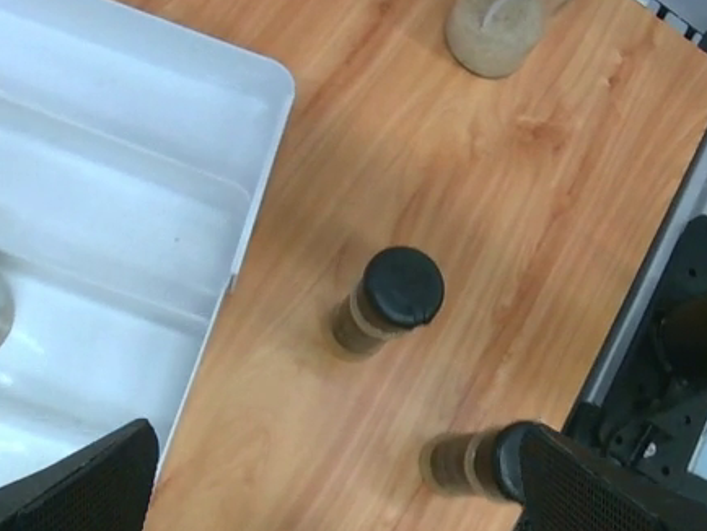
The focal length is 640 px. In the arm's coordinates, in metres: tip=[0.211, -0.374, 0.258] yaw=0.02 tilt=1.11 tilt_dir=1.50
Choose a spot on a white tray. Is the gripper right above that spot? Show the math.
White tray: at (82, 134)
Where the gripper would land: (263, 485)
Error right in the image ≈ -0.119 m
Error up in the image ≈ 0.204 m
Image right, in the arm's axes = (cos(yaw), sin(yaw)) = (cos(0.02), sin(0.02)) = (1.000, 0.020)
Image up, in the arm's axes = (-sin(yaw), cos(yaw)) = (-0.020, 1.000)
Move = error right × image right + error up × image up = -0.119 × (1.000, 0.020) + 0.204 × (-0.020, 1.000) = (-0.123, 0.202) m
Goal = tip + move = (0.211, -0.374) + (-0.123, 0.202) = (0.088, -0.172) m
Distance to move = √((-0.123)² + 0.202²) = 0.237 m
Lined up (within 0.02 m)? 0.237 ≥ 0.02, so no
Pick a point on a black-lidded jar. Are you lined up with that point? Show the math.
Black-lidded jar: at (398, 295)
Where the gripper would land: (263, 485)
Error right in the image ≈ 0.053 m
Error up in the image ≈ 0.085 m
Image right, in the arm's axes = (cos(yaw), sin(yaw)) = (cos(0.02), sin(0.02)) = (1.000, 0.020)
Image up, in the arm's axes = (-sin(yaw), cos(yaw)) = (-0.020, 1.000)
Move = error right × image right + error up × image up = 0.053 × (1.000, 0.020) + 0.085 × (-0.020, 1.000) = (0.051, 0.086) m
Goal = tip + move = (0.211, -0.374) + (0.051, 0.086) = (0.262, -0.288) m
Distance to move = √(0.051² + 0.086²) = 0.100 m
Lined up (within 0.02 m)? 0.100 ≥ 0.02, so no
